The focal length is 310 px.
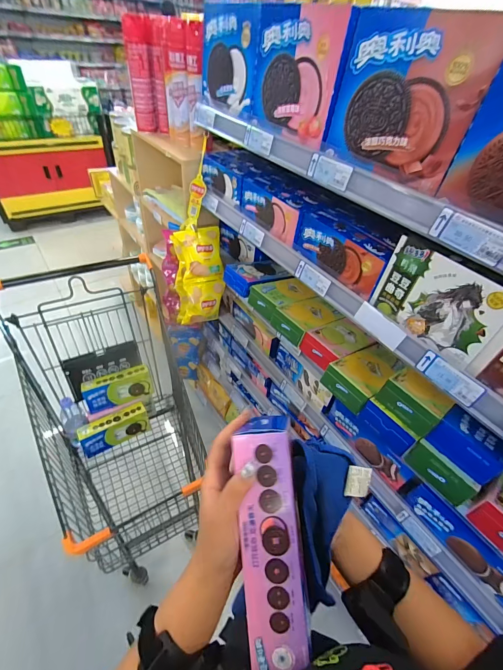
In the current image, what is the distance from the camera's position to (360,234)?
0.592 meters

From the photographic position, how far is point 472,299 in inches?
17.04

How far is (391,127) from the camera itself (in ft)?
1.454

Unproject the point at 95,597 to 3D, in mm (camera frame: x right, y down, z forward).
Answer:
(-565, 953, 1133)

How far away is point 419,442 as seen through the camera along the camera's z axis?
0.513 meters

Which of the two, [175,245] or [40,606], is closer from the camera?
[175,245]

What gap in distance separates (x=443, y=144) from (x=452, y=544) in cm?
70.9

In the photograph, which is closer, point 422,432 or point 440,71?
point 440,71

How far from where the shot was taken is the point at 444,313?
46.9 centimetres

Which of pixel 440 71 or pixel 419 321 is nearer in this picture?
pixel 440 71

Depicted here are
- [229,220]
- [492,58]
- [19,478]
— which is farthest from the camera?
[19,478]

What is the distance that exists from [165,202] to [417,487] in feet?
3.757

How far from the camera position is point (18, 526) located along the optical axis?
127.7 cm

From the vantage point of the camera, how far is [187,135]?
3.119 ft

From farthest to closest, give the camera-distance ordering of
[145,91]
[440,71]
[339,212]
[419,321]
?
[145,91]
[339,212]
[419,321]
[440,71]

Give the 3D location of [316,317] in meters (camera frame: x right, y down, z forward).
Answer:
(0.157, -0.042, 0.751)

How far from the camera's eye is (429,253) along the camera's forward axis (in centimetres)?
46.5

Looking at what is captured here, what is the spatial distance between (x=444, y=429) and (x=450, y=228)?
0.987 ft

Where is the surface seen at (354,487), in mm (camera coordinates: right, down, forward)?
(109, 163, 332)

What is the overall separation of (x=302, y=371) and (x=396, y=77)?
2.009ft

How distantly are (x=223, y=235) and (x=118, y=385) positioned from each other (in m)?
0.619

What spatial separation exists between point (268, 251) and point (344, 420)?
451mm

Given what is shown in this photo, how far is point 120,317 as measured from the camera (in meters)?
1.038
